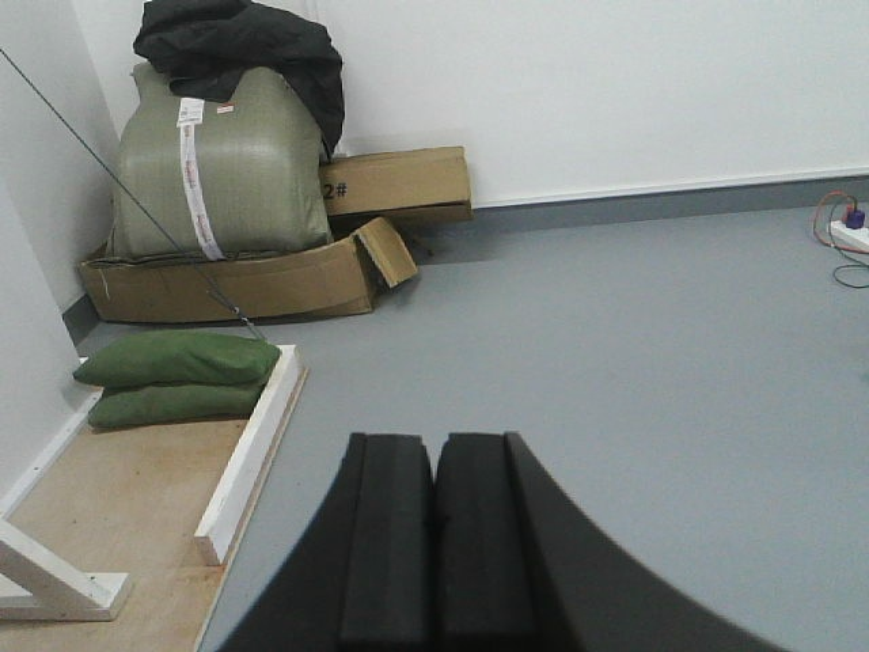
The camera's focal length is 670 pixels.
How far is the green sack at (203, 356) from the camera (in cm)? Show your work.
Actual size ~ 45.3 cm
Edges: (87, 361), (278, 354)
Apparent size = sqrt((278 - 87)**2 + (361 - 354)**2) = 191 px
Distance = focal length * actual size / apparent size = 670 * 45.3 / 191 = 158.9 cm
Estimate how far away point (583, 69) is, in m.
2.212
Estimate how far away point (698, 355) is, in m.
1.689
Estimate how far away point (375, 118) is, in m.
2.344
